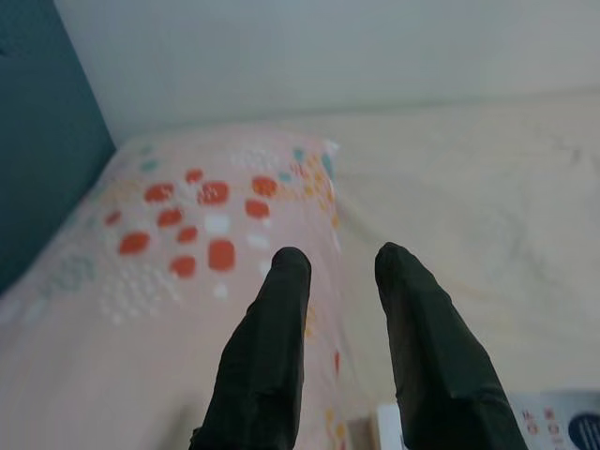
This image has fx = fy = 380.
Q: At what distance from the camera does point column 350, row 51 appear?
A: Approx. 82.0 cm.
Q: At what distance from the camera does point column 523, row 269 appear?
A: Approx. 49.3 cm.
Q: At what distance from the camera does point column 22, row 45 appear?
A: Approx. 57.1 cm.
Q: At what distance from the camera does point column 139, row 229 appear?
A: Approx. 35.3 cm.
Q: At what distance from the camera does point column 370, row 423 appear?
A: Approx. 35.8 cm.
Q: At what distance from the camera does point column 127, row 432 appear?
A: Approx. 22.1 cm.
